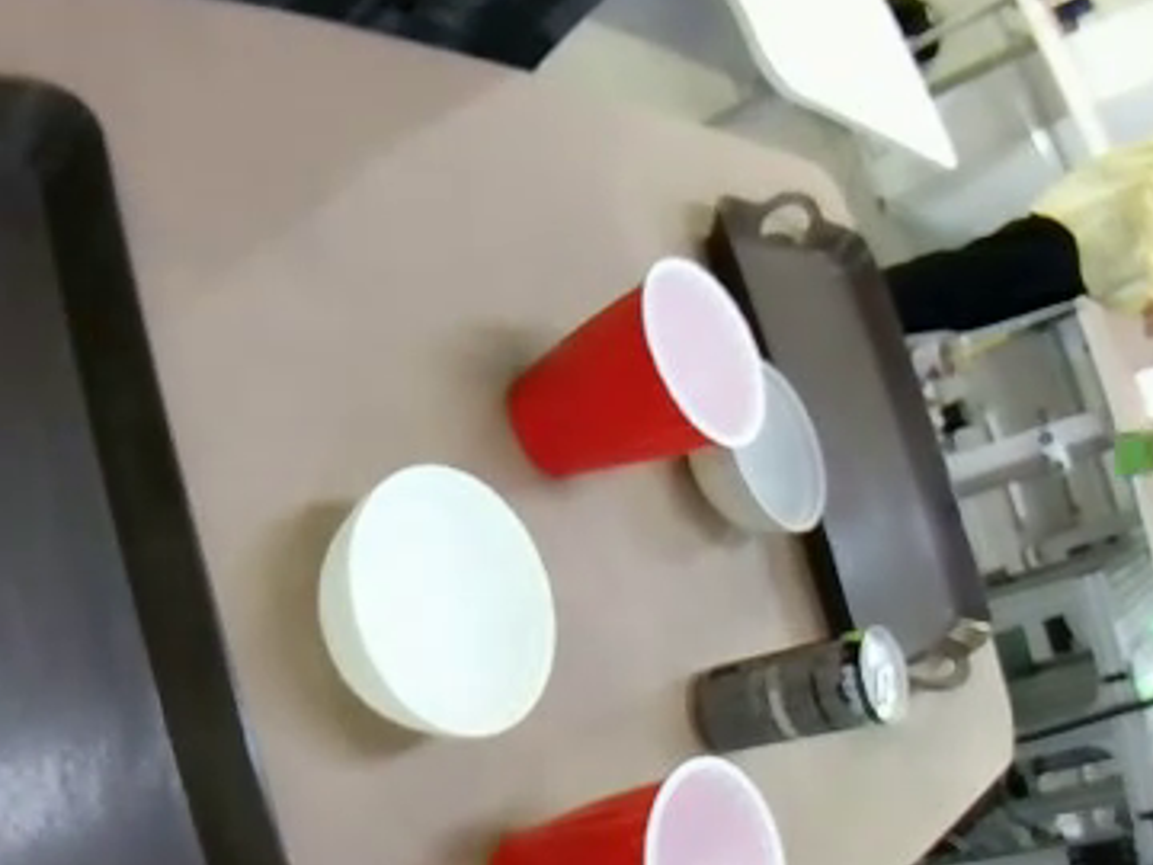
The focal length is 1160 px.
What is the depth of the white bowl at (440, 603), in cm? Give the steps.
Physical size ≈ 11.0 cm
Endpoints: (435, 466), (435, 735)
Size in pixels = 735 - 466 = 269 px
Distance = focal length * physical size / size in pixels = 1160 * 11.0 / 269 = 47.4 cm
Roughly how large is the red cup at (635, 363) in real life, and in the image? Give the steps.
Physical size ≈ 12.5 cm
Endpoints: (514, 384), (754, 344)
Size in pixels = sqrt((754 - 514)^2 + (384 - 344)^2) = 243 px
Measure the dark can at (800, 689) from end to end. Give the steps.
Physical size ≈ 12.2 cm
Endpoints: (692, 709), (906, 671)
Size in pixels = sqrt((906 - 692)^2 + (709 - 671)^2) = 217 px
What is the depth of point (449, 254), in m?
0.60
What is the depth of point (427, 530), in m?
0.46
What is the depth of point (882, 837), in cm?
78.4
